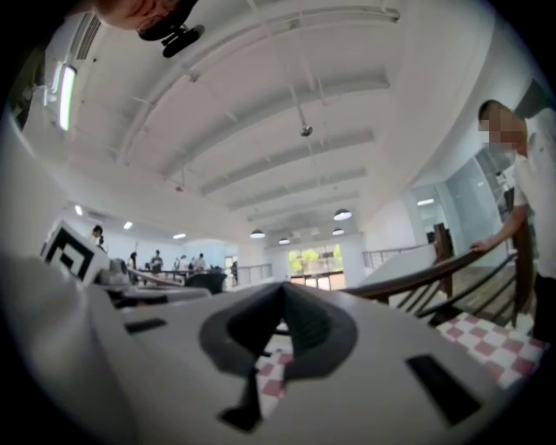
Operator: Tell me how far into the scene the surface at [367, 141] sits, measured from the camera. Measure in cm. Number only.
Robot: 280.1
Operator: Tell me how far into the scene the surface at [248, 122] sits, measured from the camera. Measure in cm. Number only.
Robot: 220.1
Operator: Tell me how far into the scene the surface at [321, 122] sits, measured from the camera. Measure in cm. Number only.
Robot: 251.3
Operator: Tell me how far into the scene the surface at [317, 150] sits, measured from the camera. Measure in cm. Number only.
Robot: 322.2
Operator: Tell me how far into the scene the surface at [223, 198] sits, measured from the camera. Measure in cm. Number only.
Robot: 533.0
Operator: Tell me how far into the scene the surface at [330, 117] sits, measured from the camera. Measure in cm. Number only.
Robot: 236.0
